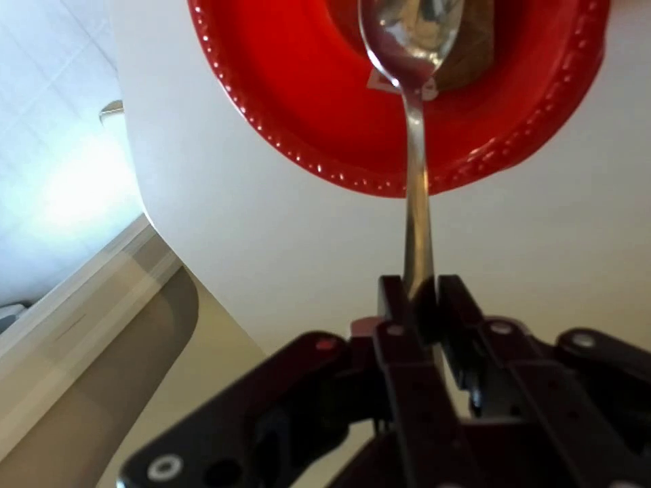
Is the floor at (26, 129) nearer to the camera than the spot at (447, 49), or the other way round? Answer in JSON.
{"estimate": "spot at (447, 49)"}
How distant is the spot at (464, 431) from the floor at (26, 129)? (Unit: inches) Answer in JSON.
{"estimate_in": 68.7}
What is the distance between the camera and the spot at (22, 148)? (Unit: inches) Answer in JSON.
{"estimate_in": 62.3}
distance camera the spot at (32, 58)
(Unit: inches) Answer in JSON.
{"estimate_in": 52.4}
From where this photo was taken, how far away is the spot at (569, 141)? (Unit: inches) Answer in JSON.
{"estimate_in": 8.4}
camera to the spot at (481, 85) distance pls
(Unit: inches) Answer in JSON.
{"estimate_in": 7.4}
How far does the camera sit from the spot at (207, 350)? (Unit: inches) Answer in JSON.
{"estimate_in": 31.6}
